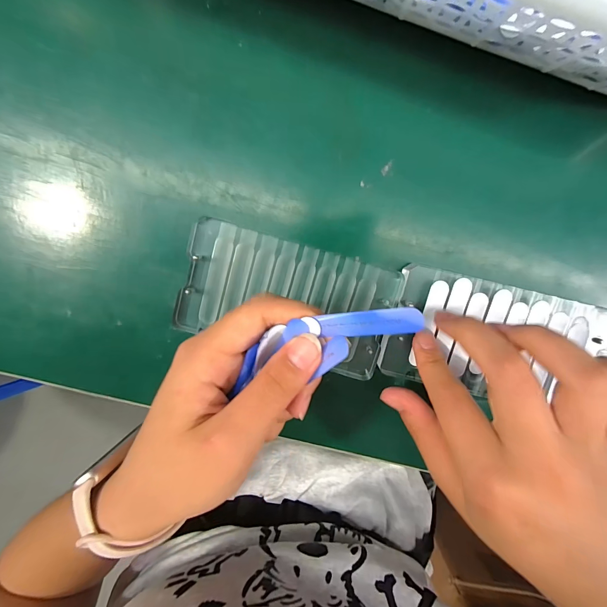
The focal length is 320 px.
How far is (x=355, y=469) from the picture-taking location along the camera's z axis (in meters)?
0.293

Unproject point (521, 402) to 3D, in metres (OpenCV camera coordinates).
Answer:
(0.087, 0.040, 0.128)

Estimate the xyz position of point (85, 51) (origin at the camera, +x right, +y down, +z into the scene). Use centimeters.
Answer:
(-11.8, -13.7, 17.4)

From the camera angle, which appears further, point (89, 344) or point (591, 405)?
point (89, 344)

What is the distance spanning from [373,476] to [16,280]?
0.330 m

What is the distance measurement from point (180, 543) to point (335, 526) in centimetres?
12.8

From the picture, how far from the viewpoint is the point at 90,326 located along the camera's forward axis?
205mm

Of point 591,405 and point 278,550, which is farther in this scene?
point 278,550

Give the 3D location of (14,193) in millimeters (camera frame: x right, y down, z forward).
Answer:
(-167, -64, 186)

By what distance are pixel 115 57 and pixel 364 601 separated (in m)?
0.361

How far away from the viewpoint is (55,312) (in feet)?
0.661

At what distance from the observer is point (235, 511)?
290 millimetres

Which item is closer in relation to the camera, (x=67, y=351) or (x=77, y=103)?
(x=77, y=103)

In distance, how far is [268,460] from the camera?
302 mm

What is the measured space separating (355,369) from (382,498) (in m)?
0.188

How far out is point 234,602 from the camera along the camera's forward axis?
18.0 centimetres

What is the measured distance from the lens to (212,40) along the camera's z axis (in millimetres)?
173

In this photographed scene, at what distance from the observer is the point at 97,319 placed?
0.665 ft

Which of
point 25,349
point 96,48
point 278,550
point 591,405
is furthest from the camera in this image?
point 278,550

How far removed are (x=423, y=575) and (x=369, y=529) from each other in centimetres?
5.3

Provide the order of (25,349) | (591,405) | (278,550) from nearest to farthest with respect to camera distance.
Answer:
(591,405)
(25,349)
(278,550)

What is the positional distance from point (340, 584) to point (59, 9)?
1.251 feet

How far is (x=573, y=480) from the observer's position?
0.417 feet
